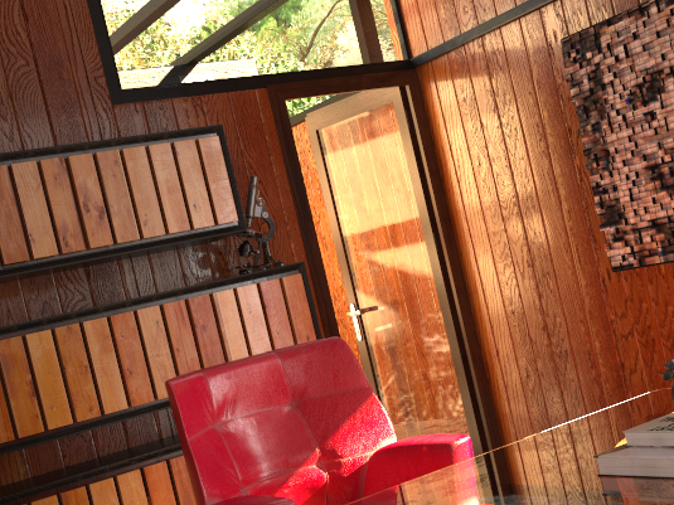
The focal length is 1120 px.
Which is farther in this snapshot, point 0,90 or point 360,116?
point 360,116

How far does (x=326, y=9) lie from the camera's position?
474 centimetres

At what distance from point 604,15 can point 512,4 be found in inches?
19.0

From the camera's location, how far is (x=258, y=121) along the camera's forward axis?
4476 mm

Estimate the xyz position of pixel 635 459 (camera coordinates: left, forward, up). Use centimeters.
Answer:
(-55, 200, -38)

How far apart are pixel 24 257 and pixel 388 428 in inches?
52.7

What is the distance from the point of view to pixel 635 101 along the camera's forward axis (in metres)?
3.80

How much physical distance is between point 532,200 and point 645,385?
86 centimetres

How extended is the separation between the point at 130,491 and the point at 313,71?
1.91 meters

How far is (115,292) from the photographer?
13.4ft

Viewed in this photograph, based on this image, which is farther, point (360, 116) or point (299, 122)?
point (299, 122)

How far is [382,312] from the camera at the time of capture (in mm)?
5242

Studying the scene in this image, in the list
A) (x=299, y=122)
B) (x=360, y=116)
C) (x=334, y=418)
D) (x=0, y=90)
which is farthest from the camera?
(x=299, y=122)

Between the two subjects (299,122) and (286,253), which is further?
(299,122)

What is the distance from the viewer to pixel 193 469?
111 inches

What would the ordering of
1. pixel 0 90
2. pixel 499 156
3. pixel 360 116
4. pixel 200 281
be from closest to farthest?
pixel 0 90, pixel 200 281, pixel 499 156, pixel 360 116

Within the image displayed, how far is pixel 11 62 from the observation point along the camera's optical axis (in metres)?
4.01

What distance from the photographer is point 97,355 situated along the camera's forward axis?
145 inches

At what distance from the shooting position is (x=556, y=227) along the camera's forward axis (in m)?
4.33

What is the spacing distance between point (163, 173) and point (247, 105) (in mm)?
691

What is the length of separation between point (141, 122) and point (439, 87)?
1.31 m

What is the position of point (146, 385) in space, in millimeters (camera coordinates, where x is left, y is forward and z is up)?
(634, 3757, -447)

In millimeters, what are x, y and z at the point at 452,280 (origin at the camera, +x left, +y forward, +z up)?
(-505, 4847, -121)
